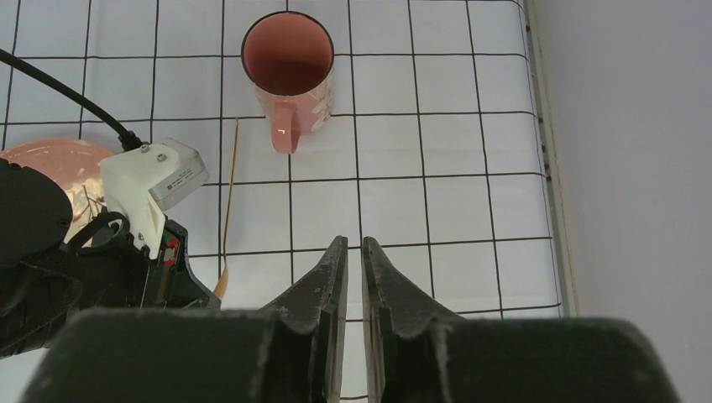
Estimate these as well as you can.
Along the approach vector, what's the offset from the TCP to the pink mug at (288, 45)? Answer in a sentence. Along the tool axis, the pink mug at (288, 45) sits beyond the tool tip by 28.3 cm.
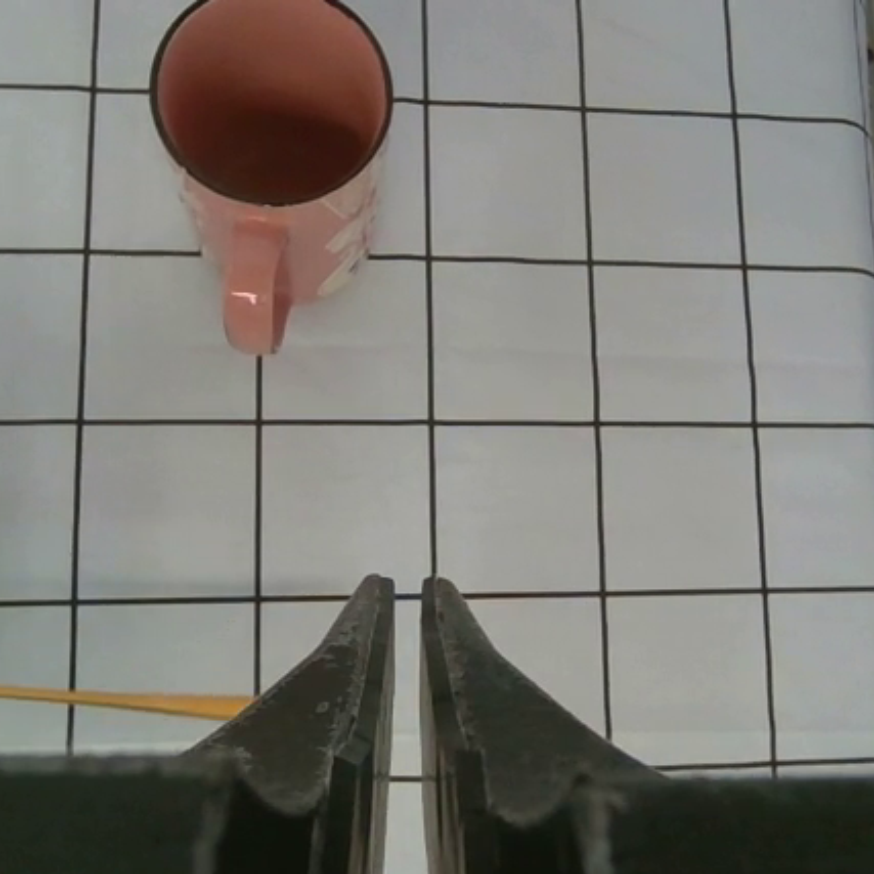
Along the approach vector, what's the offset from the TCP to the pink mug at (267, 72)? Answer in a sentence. Along the tool axis, the pink mug at (267, 72) sits beyond the tool tip by 27.3 cm.
